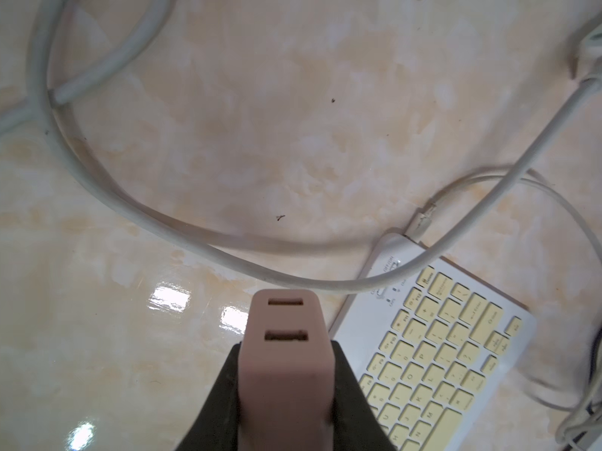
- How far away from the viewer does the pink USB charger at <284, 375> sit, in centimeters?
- 6.5 centimeters.
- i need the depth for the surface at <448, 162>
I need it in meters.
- 0.171 meters.
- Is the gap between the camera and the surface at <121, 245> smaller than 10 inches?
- Yes.
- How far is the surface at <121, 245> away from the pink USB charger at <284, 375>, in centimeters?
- 12.1 centimeters.
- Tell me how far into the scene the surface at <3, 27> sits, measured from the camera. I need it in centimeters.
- 10.2 centimeters.
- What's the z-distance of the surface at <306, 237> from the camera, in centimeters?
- 15.8 centimeters.
